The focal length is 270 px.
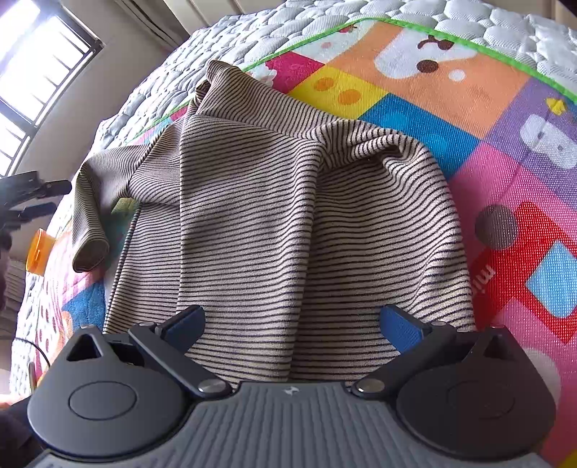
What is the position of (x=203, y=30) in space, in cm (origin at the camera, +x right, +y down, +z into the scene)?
(-29.2, -70.8, 64.8)

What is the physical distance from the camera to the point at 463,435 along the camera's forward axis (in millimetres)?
34

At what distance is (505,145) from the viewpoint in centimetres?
12.7

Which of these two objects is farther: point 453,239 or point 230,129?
point 230,129

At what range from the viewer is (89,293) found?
11.52 inches

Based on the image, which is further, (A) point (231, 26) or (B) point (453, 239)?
(A) point (231, 26)

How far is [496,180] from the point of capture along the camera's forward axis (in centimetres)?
13.0

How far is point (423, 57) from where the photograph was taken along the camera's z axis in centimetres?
19.9

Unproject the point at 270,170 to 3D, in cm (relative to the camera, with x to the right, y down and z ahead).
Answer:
(-1.5, -5.4, 19.5)

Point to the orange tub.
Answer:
[38, 252]

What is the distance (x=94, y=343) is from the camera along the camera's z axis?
6.6 centimetres

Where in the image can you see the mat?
(505, 180)

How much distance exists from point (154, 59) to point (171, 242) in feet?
5.642

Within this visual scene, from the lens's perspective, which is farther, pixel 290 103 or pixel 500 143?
pixel 290 103

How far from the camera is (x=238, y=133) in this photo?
0.209 metres

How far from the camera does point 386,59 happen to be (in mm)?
222

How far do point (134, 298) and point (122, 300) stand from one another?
0.016 m

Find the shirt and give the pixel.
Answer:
[289,223]

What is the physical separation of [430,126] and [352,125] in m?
0.062

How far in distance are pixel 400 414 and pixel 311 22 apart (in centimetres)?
52.0
